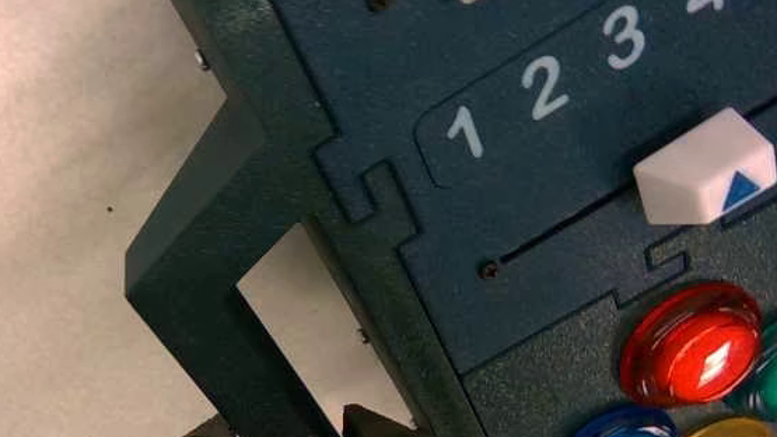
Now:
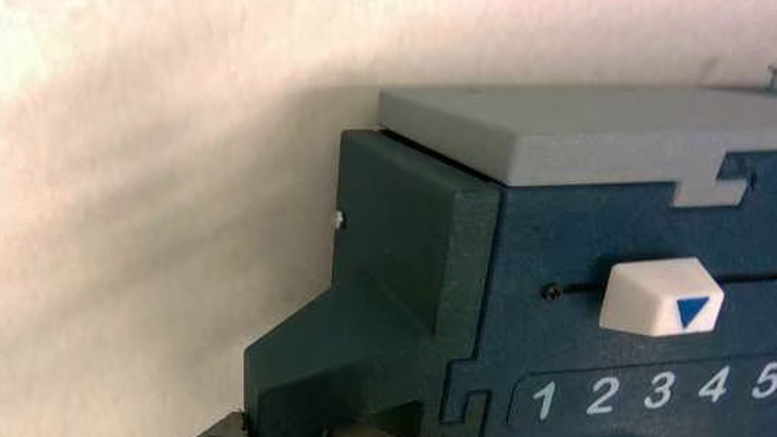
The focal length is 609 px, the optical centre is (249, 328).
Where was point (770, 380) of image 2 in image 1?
out of view
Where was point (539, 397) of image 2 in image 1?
moved
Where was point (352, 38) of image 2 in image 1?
out of view
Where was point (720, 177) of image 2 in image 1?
out of view
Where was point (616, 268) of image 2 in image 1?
out of view
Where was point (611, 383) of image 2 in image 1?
moved
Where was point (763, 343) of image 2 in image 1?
out of view
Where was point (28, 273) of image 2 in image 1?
out of view
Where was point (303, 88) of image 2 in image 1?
out of view
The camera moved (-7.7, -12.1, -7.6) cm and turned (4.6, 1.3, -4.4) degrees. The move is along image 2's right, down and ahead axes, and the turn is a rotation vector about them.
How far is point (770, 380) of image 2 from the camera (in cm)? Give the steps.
In image 1: out of view, so can't triangulate
Estimated depth ≈ 14.4 cm
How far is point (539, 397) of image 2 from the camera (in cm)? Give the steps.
In image 1: it moved, so can't triangulate
Estimated depth ≈ 13.6 cm
